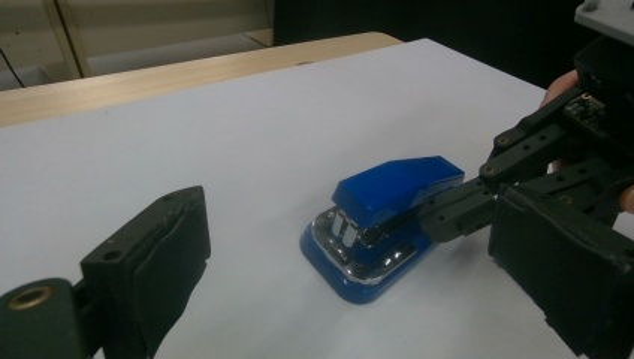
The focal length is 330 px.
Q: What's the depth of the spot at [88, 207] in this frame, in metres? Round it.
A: 0.20 metres
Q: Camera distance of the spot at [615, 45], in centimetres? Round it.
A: 14 centimetres
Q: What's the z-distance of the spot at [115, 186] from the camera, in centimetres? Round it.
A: 21 centimetres
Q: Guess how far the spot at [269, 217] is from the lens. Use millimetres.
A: 213 millimetres
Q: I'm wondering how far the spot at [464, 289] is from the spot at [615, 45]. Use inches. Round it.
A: 6 inches
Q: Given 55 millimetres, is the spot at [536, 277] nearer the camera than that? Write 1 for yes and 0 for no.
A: 0
